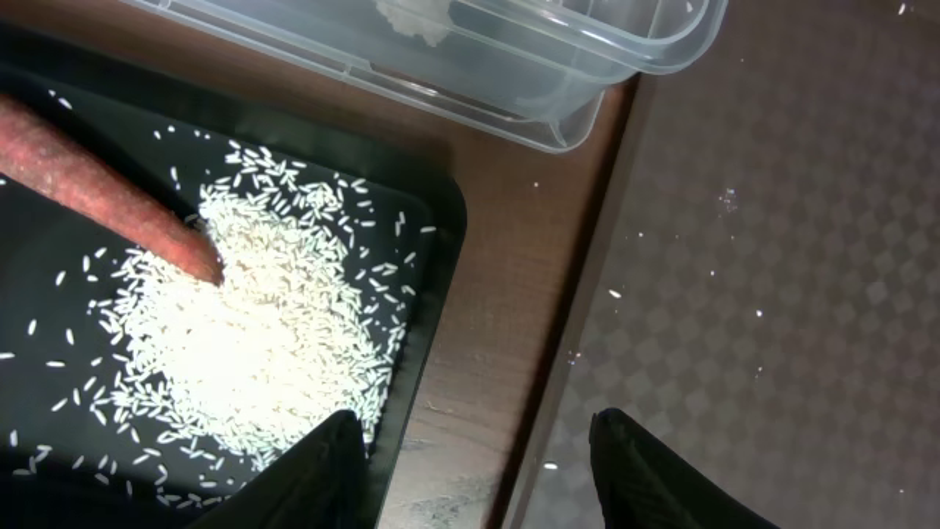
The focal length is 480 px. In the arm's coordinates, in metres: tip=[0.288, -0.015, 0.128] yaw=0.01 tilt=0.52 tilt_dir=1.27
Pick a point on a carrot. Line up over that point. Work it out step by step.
Carrot: at (44, 160)
Where the gripper would land: (422, 346)
Gap right in the image ~ -0.150 m
Gap up in the image ~ 0.077 m
Image right, in the arm's axes = (cos(yaw), sin(yaw)) = (cos(0.01), sin(0.01)) = (1.000, 0.010)
Image up, in the arm's axes = (-sin(yaw), cos(yaw)) = (-0.010, 1.000)
Move = gap right * image right + gap up * image up = -0.150 * (1.000, 0.010) + 0.077 * (-0.010, 1.000) = (-0.151, 0.075) m
Target = tip + move = (0.288, -0.015) + (-0.151, 0.075) = (0.137, 0.060) m
Length of the move = sqrt((-0.151)**2 + 0.075**2) = 0.169 m
Lined up before moving (within 0.02 m)? 0.169 >= 0.02, so no
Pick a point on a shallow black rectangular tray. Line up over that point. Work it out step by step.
Shallow black rectangular tray: at (128, 102)
Where the gripper would land: (422, 346)
Gap right in the image ~ -0.132 m
Gap up in the image ~ 0.109 m
Image right, in the arm's axes = (cos(yaw), sin(yaw)) = (cos(0.01), sin(0.01)) = (1.000, 0.010)
Image up, in the arm's axes = (-sin(yaw), cos(yaw)) = (-0.010, 1.000)
Move = gap right * image right + gap up * image up = -0.132 * (1.000, 0.010) + 0.109 * (-0.010, 1.000) = (-0.133, 0.108) m
Target = tip + move = (0.288, -0.015) + (-0.133, 0.108) = (0.155, 0.093) m
Length of the move = sqrt((-0.133)**2 + 0.108**2) = 0.171 m
Lined up before moving (within 0.02 m)? 0.171 >= 0.02, so no
